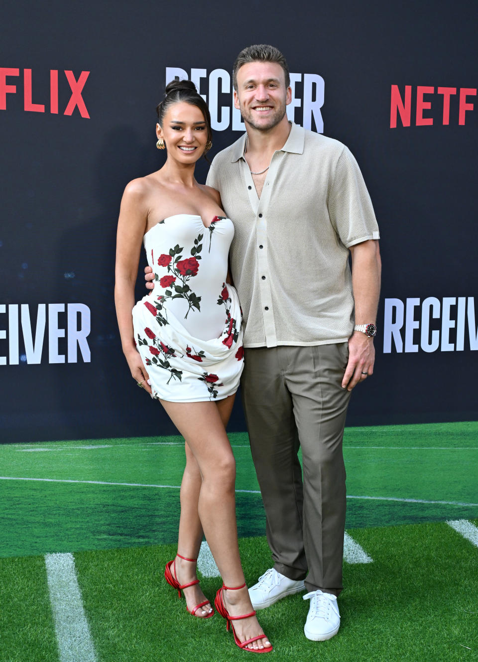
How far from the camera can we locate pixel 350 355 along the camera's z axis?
2.30 meters

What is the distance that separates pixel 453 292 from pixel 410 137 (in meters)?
0.71

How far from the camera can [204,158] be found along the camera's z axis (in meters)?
2.65

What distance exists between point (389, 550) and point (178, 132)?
188 cm

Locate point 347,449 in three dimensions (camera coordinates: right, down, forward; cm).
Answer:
(48, 53, 315)

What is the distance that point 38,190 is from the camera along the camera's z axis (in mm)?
2705

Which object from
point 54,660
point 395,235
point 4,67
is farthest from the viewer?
point 395,235

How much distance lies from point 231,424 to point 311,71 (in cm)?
151

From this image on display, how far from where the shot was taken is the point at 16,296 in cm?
274

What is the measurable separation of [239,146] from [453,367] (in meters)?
1.51

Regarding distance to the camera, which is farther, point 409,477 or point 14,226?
point 409,477

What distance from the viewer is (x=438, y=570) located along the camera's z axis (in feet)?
8.97

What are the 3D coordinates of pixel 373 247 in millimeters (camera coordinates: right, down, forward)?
(429, -268, 2264)

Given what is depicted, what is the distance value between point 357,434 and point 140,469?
38.1 inches

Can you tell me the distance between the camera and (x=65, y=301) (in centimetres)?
279

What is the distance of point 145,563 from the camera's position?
111 inches

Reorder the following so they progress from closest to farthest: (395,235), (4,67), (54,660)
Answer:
(54,660) < (4,67) < (395,235)

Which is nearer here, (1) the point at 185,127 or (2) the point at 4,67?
(1) the point at 185,127

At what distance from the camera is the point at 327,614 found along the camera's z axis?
2.27 meters

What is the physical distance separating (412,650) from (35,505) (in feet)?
5.08

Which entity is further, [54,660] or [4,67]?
[4,67]

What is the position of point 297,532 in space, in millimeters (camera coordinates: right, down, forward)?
(212, 731, 2570)

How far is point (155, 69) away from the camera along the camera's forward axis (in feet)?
9.05
